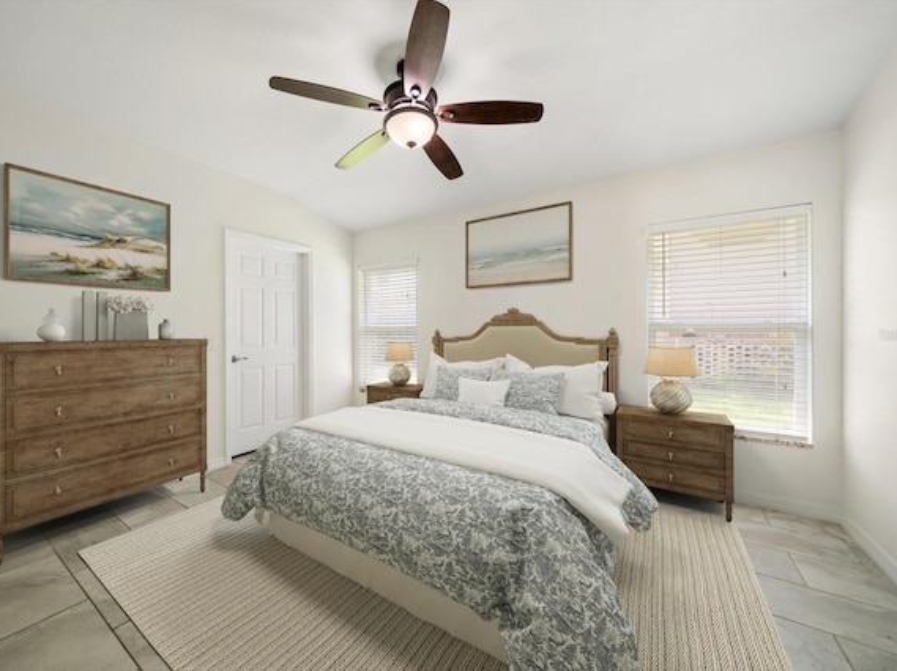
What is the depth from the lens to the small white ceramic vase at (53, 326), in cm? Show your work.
Edges: (52, 307), (52, 341)
Physical span across the line of sight ≈ 21.3 cm
Span in pixels = 341 − 307 = 34 px
Focal length ≈ 380 px
Depth = focal length × physical span / span in pixels = 380 × 21.3 / 34 = 238.1 cm
